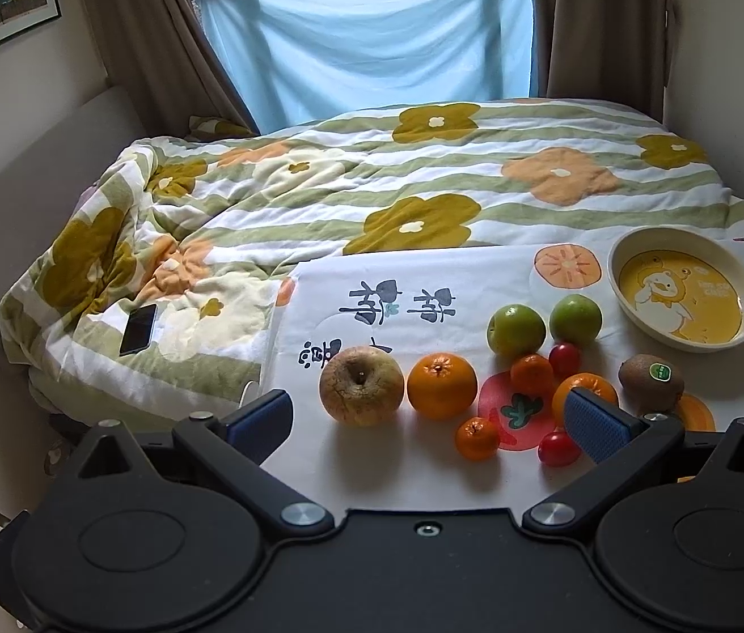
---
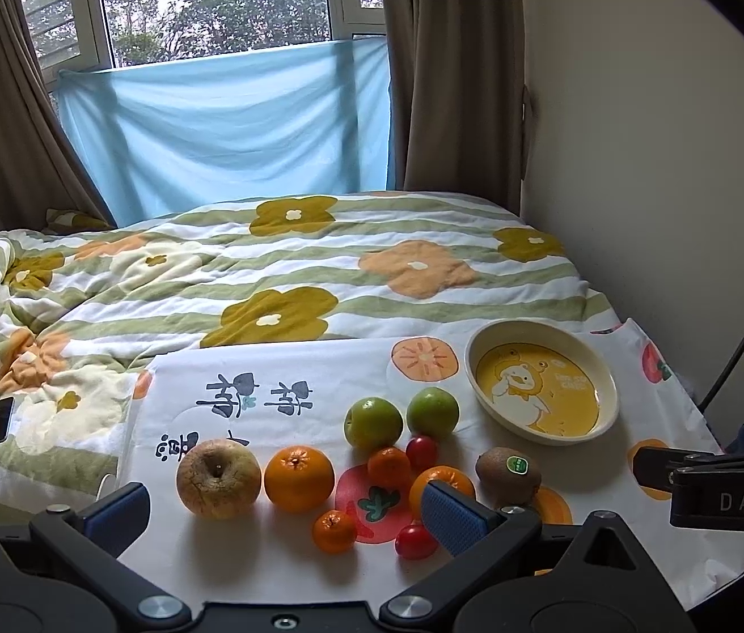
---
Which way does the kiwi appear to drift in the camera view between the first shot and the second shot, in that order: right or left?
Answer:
left
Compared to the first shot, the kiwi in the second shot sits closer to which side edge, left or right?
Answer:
left
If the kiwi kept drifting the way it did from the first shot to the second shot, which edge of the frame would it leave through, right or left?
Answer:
left
